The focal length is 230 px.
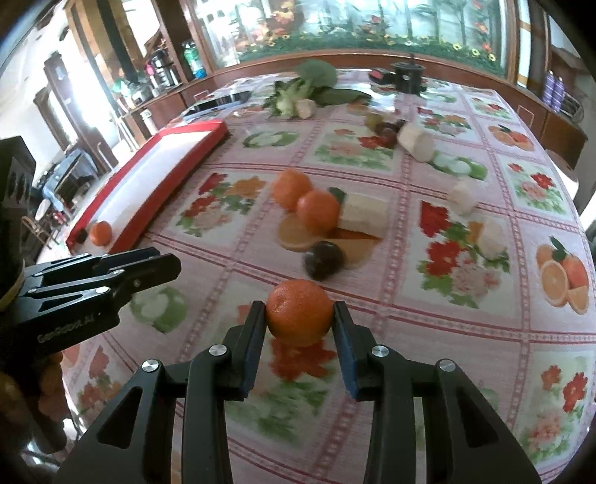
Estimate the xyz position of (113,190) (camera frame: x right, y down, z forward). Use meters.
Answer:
(-0.343, -0.109, 0.318)

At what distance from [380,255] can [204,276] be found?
143 millimetres

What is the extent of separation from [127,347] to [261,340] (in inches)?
6.16

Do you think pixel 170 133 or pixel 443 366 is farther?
pixel 170 133

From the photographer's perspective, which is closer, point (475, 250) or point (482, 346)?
point (482, 346)

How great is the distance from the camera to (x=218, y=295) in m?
0.170

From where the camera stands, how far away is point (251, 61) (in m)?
1.013

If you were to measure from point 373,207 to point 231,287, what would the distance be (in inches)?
4.84

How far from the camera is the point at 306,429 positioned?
10.5 cm

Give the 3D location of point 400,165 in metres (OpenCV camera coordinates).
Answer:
(0.111, -0.088, 0.215)

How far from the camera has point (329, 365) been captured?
128 millimetres

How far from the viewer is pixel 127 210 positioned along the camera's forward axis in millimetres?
273

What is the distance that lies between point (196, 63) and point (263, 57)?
18.40 inches

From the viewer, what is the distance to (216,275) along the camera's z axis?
18.1 cm

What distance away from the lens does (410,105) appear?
0.302 m

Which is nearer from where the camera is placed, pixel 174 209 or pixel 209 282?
pixel 209 282

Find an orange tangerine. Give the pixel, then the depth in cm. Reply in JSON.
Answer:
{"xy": [300, 314], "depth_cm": 10.2}

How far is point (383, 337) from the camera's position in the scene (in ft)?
0.426
